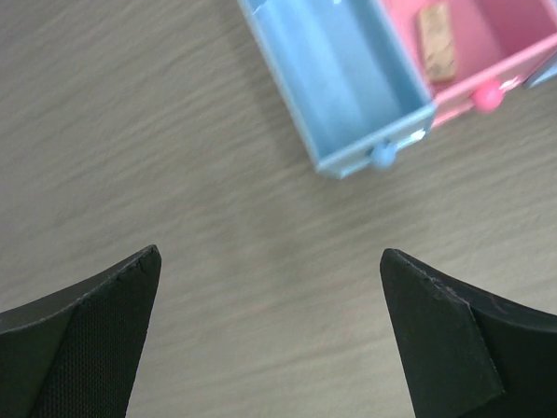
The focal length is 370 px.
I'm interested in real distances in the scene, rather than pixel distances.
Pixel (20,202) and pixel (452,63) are 43.2 cm apart.
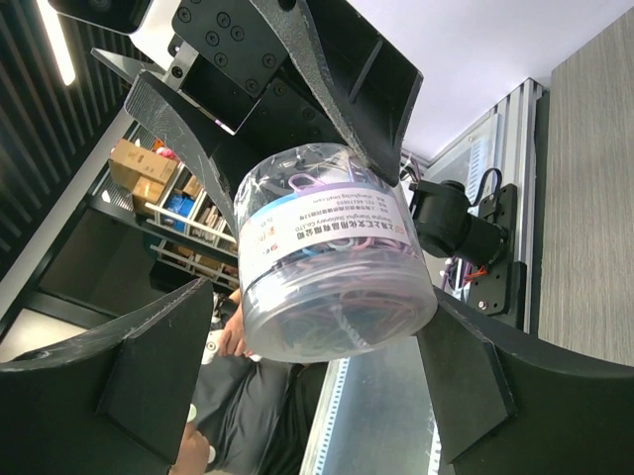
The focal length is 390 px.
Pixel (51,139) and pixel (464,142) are 338.9 cm apart.
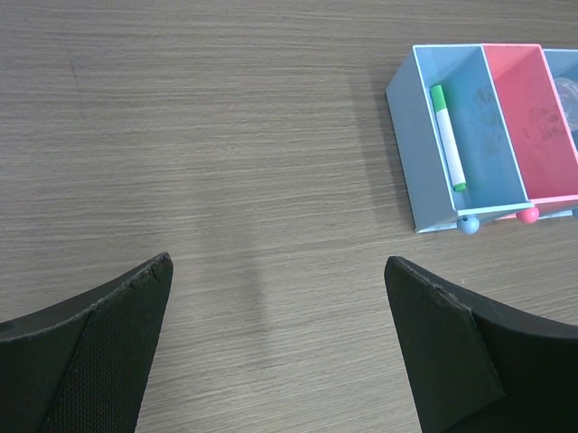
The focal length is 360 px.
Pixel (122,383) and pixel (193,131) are 27.2 cm apart.
